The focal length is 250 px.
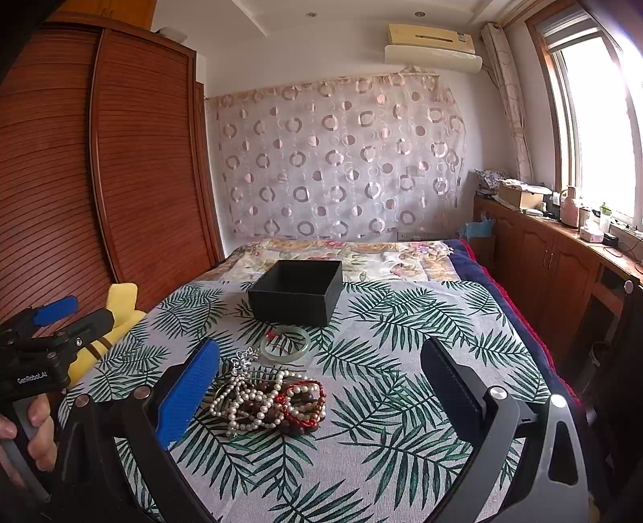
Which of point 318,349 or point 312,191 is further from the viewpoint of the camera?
point 312,191

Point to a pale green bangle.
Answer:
[285,341]

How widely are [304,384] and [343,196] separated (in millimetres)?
2035

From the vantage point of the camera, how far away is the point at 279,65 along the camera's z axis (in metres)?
1.68

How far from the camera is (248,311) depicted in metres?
0.43

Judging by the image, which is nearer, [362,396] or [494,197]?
[362,396]

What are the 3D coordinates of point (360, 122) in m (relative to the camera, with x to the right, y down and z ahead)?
(0.339, -1.262, 1.818)

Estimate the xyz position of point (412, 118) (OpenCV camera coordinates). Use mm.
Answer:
(788, -1302, 1712)

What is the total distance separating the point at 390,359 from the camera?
0.29 m

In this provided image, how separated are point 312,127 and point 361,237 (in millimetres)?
1096

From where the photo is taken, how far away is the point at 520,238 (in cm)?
122.9

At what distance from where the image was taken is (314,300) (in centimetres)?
34.9

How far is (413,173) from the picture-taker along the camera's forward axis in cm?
191.9

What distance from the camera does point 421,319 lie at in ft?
1.18

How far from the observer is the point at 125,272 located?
788 millimetres

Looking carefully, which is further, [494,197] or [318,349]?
[494,197]

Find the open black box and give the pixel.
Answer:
[296, 291]

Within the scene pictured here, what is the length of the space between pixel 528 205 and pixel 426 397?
5.645 ft

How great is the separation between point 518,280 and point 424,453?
1643mm

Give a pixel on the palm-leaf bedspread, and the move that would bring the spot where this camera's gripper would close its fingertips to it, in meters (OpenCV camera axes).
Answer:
(402,322), offset (0.123, 0.041, 0.228)
